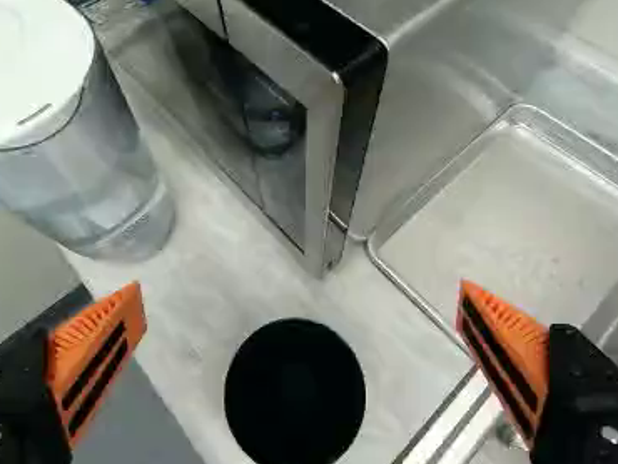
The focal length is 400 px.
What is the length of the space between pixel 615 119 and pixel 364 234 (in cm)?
35.2

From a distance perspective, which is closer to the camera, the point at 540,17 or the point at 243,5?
the point at 243,5

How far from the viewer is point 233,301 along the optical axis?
1.454ft

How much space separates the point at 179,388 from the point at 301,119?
0.32 metres

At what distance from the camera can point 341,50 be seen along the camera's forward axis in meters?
0.16

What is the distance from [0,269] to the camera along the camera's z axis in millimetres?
958

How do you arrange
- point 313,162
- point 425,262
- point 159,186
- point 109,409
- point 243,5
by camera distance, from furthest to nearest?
point 109,409, point 425,262, point 159,186, point 313,162, point 243,5

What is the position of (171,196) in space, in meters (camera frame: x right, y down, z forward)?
(-0.171, -0.045, 0.488)

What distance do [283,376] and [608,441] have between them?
1.031ft

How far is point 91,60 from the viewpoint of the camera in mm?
242

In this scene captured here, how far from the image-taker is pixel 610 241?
1.558ft

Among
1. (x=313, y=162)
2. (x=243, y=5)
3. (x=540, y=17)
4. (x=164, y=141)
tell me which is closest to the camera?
(x=243, y=5)

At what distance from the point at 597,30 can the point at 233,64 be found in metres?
0.46

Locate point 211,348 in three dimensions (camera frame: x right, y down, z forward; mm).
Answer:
(-102, 120, 423)

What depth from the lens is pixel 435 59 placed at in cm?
21.4

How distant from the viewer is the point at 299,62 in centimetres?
17.2

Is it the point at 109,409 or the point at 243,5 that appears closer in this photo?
the point at 243,5

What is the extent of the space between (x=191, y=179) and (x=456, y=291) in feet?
1.13

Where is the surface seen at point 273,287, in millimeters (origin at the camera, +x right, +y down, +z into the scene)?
(-41, 61, 451)

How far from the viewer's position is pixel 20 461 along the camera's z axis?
0.330 ft

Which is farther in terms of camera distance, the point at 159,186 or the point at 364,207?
the point at 159,186

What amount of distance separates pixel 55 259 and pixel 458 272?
1057 mm

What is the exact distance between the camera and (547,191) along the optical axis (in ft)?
1.65
